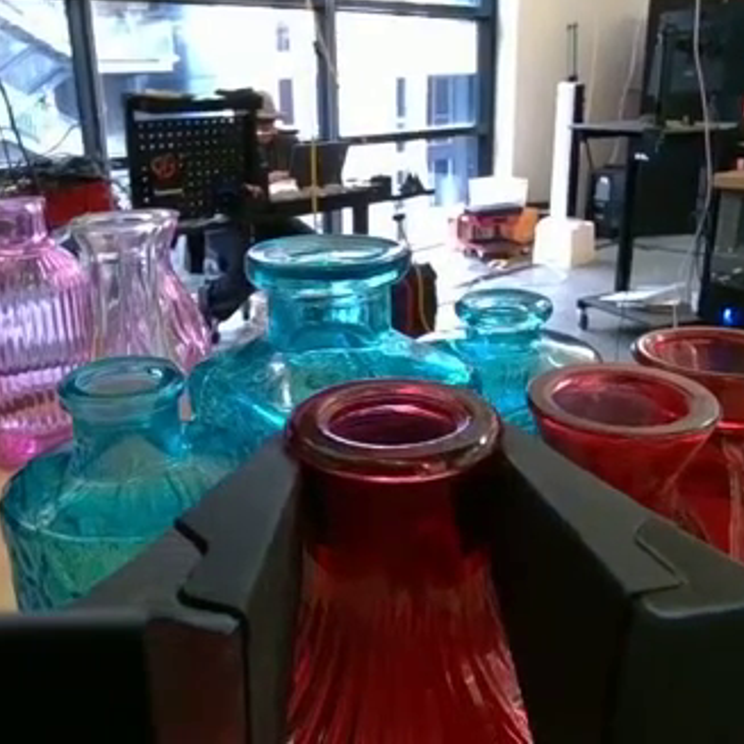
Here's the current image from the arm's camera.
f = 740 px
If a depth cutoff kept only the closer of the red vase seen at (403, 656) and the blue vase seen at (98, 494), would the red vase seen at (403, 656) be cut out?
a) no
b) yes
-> a
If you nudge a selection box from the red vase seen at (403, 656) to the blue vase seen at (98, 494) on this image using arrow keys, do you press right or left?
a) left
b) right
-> a
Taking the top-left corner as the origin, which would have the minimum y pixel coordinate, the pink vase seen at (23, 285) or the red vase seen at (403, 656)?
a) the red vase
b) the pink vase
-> b
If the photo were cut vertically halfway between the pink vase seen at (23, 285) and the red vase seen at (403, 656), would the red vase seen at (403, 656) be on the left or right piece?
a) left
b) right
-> b
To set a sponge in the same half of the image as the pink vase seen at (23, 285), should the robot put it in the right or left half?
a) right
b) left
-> b
